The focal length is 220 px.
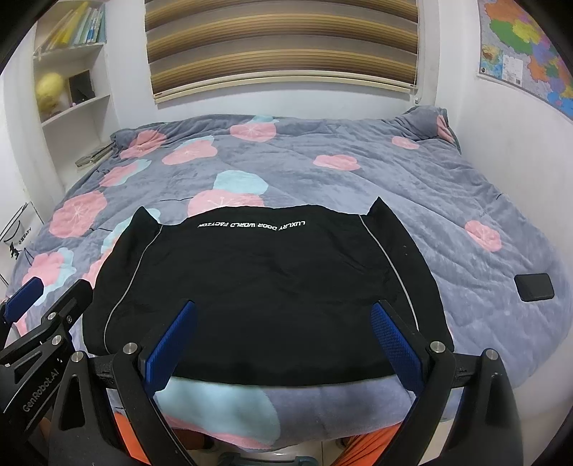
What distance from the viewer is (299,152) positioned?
0.733 m

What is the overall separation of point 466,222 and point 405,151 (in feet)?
1.389

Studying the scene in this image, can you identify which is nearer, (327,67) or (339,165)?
(339,165)

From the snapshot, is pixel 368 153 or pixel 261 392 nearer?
pixel 261 392

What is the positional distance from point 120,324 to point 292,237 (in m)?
0.265

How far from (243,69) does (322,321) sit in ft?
3.391

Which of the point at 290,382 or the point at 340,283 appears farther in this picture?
the point at 340,283

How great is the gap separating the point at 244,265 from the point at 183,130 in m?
0.950

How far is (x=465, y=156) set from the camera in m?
0.734

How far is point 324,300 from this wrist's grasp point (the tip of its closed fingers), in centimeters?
11.7

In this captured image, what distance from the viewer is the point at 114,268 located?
0.882 ft

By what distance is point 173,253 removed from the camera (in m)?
0.291

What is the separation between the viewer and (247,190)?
563mm

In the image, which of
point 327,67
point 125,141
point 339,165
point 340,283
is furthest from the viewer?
point 125,141

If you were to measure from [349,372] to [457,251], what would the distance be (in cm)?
37.2

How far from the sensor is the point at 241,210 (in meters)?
0.354

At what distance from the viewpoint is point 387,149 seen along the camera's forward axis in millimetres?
734

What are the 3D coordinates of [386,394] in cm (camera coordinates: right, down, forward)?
(12.2, 18.9, 19.5)

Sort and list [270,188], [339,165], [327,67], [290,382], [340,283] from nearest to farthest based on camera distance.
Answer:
[290,382] → [340,283] → [270,188] → [339,165] → [327,67]

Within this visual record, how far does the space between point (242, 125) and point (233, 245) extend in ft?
2.634

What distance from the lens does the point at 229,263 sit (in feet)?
0.882

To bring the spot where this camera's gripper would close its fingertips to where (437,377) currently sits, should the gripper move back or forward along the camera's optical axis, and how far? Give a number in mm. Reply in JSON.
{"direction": "back", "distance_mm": 80}

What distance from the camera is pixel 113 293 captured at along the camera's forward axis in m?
0.242

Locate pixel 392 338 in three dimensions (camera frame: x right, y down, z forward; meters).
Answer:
(0.048, 0.045, 0.082)

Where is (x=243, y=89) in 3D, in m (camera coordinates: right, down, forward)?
(-0.200, -0.704, 0.859)

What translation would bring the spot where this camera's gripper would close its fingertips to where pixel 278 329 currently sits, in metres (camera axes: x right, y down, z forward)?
(-0.009, 0.057, 0.081)

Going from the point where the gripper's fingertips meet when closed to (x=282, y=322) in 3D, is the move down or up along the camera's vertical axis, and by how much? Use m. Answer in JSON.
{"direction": "down", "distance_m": 0.051}
